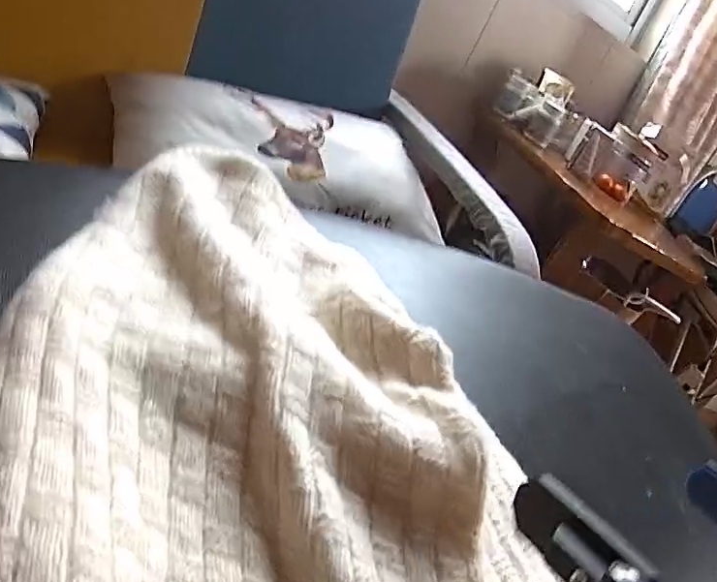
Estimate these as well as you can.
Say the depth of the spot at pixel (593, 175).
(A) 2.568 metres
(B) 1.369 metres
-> B
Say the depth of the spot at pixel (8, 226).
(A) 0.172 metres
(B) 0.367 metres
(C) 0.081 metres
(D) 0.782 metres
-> B
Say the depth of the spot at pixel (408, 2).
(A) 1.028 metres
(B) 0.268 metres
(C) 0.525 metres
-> A
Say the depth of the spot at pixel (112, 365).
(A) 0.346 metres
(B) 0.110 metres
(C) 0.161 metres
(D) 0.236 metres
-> D
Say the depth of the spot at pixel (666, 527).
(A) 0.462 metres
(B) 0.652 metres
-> A
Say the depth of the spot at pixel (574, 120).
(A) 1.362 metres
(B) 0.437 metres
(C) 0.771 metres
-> A
